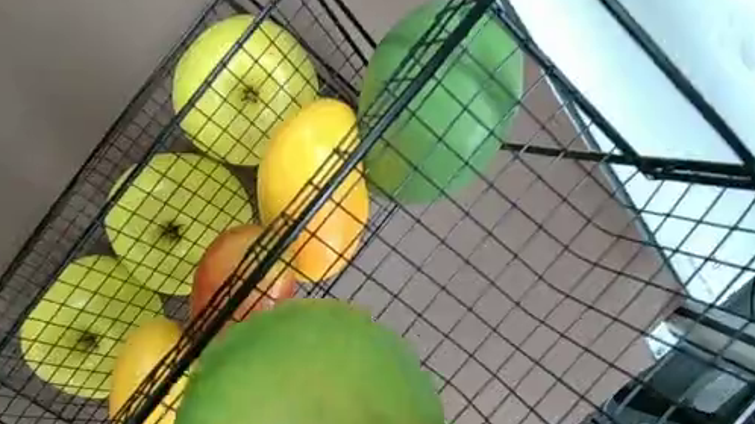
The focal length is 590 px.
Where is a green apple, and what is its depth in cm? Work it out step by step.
Pixel: (264, 84)
Edge pixels: (192, 139), (287, 31)
Span in pixels = √((287 - 192)² + (139 - 31)²) = 144 px
Actual span ≈ 10.3 cm
Depth = focal length · actual span / span in pixels = 590 · 10.3 / 144 = 42.2 cm
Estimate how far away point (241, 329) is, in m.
0.168
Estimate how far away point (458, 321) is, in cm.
59.7
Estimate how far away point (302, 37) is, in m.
0.509
